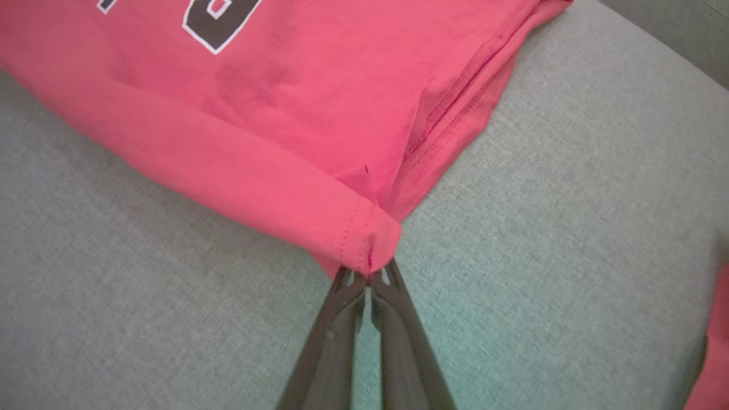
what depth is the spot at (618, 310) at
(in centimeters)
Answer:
Approx. 13.7 centimeters.
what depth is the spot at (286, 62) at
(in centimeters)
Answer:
Approx. 15.3 centimeters.
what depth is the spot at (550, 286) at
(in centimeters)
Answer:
Approx. 13.7 centimeters.
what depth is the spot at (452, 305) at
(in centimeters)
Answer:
Approx. 13.3 centimeters.
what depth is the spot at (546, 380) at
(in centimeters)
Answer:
Approx. 12.8 centimeters.
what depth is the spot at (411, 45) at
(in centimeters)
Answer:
Approx. 16.1 centimeters.
